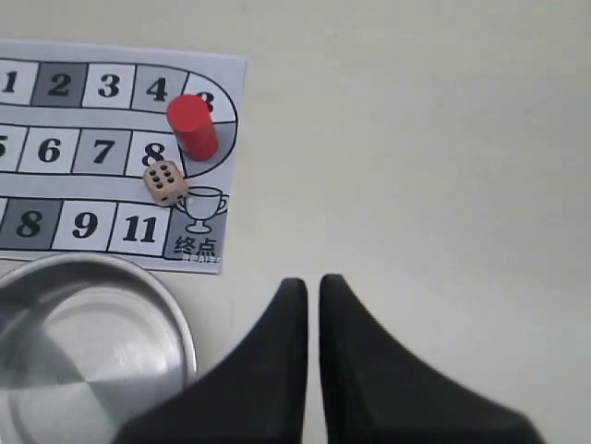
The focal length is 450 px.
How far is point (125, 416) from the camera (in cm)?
34.4
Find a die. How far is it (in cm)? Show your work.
Location: (164, 182)
Opposite edges: (154, 162), (176, 202)
Size in pixels = sqrt((176 - 154)^2 + (202 - 162)^2) = 46 px
Physical size ≈ 3.8 cm
Depth = focal length * physical size / size in pixels = 450 * 3.8 / 46 = 37.2 cm
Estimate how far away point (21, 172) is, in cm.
40.4
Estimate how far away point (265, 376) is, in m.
0.071
